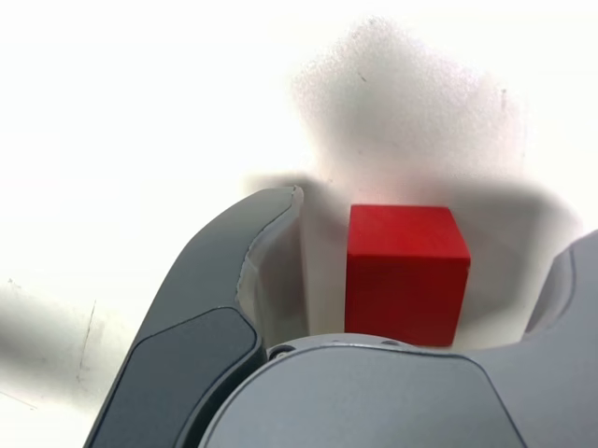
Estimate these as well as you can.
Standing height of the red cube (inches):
1.6
